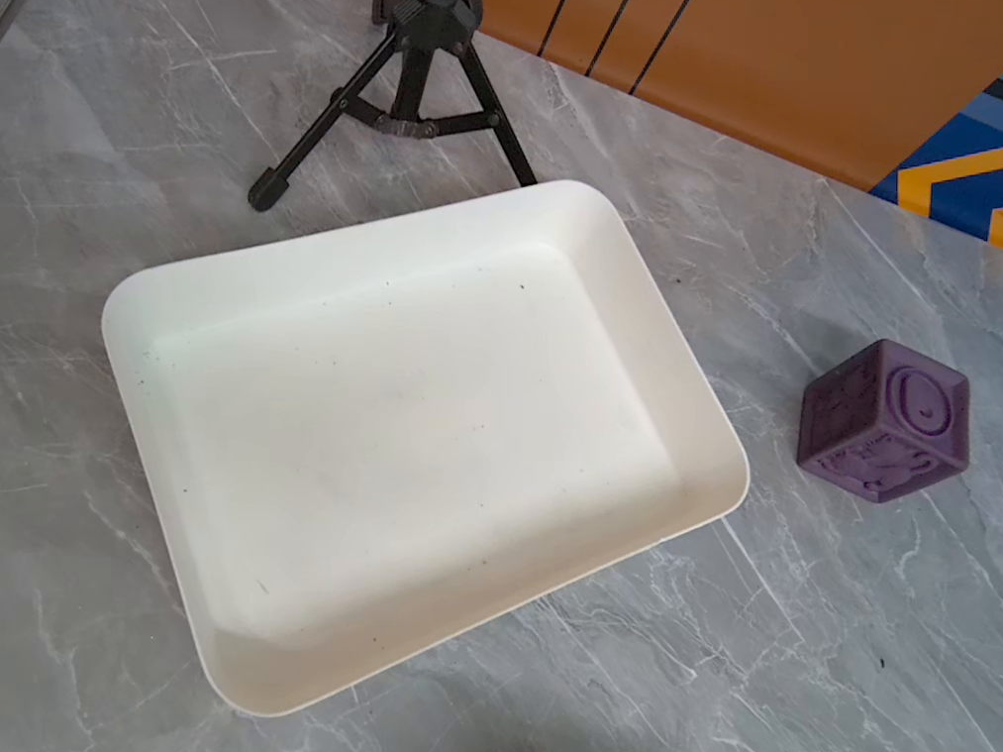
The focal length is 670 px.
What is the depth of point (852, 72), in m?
0.45
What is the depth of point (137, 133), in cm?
36.5
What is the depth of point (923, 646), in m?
0.37
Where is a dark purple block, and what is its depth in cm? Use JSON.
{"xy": [886, 412], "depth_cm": 34.6}
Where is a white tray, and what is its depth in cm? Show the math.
Pixel: (424, 412)
Edge pixels: (323, 234), (498, 615)
Size in pixels = √((498 − 323)² + (615 − 234)²) = 419 px
Real size ≈ 19.4 cm
Distance from the camera = focal length × real size / size in pixels = 670 × 19.4 / 419 = 31.0 cm
